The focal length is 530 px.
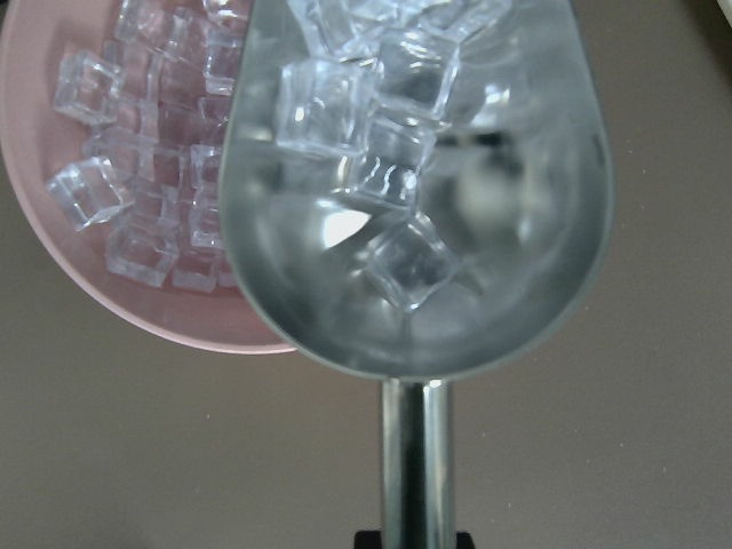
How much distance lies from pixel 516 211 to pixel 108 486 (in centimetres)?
26.9

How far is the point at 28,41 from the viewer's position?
22.5 centimetres

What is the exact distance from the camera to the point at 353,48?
0.453 feet

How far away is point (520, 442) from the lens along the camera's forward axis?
27.0 cm

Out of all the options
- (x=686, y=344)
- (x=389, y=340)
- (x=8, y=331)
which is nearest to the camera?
(x=389, y=340)

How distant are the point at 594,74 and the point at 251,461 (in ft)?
0.92

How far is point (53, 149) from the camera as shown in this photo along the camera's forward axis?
22.9cm

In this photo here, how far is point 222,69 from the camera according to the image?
262mm

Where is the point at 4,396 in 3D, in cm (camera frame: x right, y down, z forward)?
(-20.4, 6.9, 29.5)

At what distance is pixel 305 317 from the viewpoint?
0.405ft

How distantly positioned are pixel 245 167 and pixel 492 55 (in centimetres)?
6.9

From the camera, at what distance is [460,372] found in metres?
0.11

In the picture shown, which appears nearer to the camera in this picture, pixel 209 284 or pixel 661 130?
pixel 209 284

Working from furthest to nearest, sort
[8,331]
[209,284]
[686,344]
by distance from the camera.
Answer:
[8,331], [686,344], [209,284]

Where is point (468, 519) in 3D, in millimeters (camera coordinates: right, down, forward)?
(51, 125, 268)

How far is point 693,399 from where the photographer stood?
26.5 centimetres

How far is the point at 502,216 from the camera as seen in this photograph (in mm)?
129

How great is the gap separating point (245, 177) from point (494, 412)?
195mm

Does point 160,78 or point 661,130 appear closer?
point 160,78

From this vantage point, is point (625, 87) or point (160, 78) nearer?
point (160, 78)

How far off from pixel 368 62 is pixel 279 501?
0.747 feet

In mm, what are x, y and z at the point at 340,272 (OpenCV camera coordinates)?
(-7, 0, 127)

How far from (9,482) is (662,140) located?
400mm
